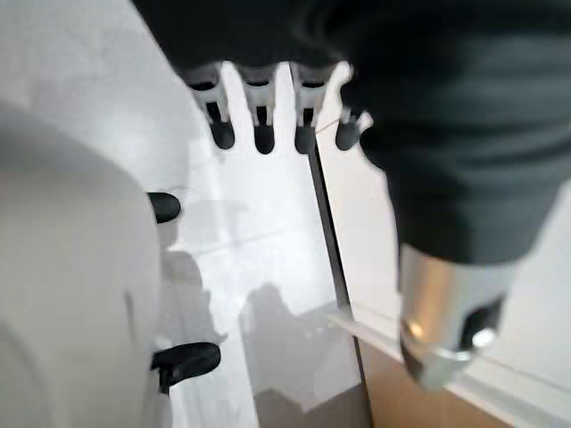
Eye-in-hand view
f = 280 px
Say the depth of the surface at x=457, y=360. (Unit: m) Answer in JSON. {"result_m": 0.125}
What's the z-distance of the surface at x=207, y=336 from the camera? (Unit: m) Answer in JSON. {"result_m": 0.771}
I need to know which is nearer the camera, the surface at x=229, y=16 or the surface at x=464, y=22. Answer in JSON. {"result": "surface at x=464, y=22"}
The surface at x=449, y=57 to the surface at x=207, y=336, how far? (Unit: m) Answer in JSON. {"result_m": 0.824}
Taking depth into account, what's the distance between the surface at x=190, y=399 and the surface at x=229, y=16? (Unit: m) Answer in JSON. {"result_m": 0.867}
